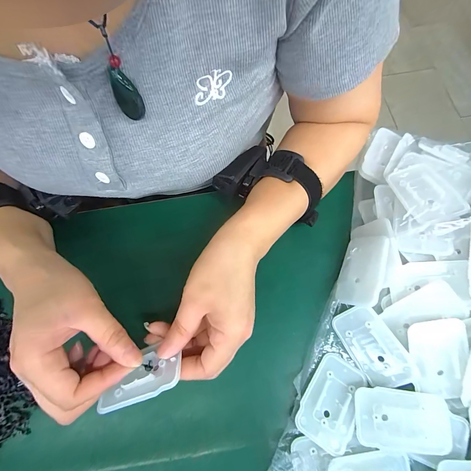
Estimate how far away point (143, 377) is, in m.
0.20
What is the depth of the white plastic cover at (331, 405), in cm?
22.3
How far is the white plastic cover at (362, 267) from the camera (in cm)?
24.3
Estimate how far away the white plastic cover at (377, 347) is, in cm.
22.7
